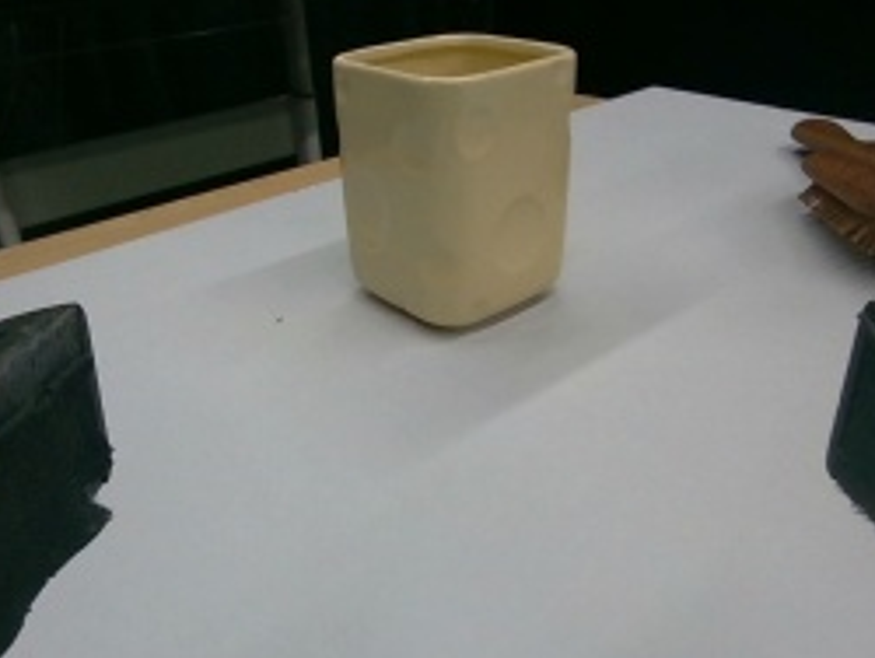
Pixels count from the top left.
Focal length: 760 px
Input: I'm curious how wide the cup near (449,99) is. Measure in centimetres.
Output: 9.8 centimetres
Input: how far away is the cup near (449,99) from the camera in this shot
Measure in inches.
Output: 11.0 inches
